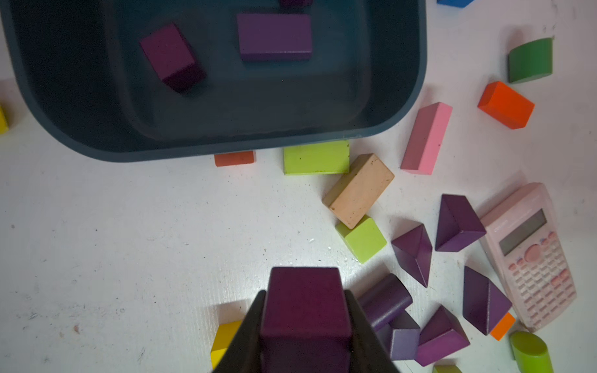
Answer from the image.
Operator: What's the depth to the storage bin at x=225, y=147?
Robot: Close to 13.4 cm.
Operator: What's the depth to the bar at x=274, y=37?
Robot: Close to 17.3 cm.
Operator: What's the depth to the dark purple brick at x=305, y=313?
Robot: Close to 7.9 cm.
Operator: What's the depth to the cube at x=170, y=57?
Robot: Close to 15.5 cm.
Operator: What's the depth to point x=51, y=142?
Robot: Close to 18.0 cm.
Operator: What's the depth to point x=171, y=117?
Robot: Close to 18.5 cm.
